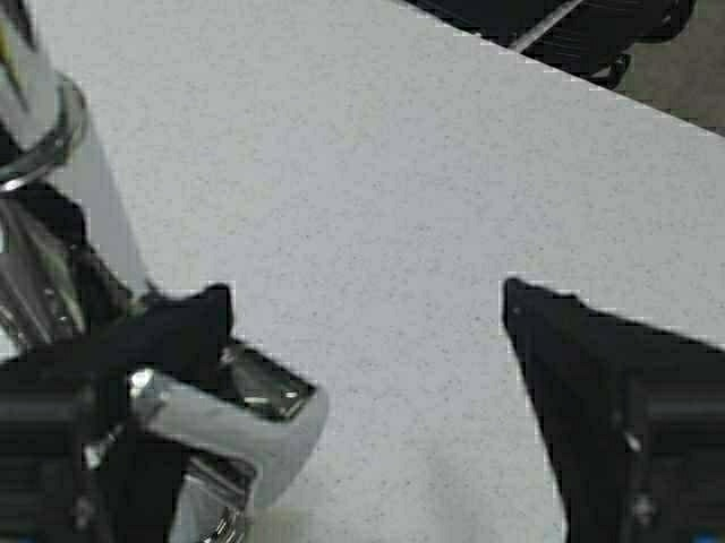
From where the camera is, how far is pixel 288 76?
1.857ft

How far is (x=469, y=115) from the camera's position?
54.9cm

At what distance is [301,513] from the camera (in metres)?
0.365

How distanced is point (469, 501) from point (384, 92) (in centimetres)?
31.8

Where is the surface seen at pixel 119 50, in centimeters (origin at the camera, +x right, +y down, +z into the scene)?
(-21.7, -16.1, 57.5)

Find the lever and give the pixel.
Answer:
[242,424]

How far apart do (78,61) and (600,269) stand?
42.1 cm

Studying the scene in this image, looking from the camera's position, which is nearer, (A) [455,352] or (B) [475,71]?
(A) [455,352]

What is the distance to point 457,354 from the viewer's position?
424 mm

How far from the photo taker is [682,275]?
466 millimetres

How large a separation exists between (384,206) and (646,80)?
1.440m

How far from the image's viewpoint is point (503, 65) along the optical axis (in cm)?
58.8

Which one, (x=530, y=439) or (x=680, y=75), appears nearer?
(x=530, y=439)

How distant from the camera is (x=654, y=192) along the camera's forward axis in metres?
0.509

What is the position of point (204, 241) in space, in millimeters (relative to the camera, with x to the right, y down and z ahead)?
(-121, -8, 465)

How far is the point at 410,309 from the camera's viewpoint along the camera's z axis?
0.441 meters

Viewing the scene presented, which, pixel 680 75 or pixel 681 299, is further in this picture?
pixel 680 75

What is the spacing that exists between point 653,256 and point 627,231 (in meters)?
0.024
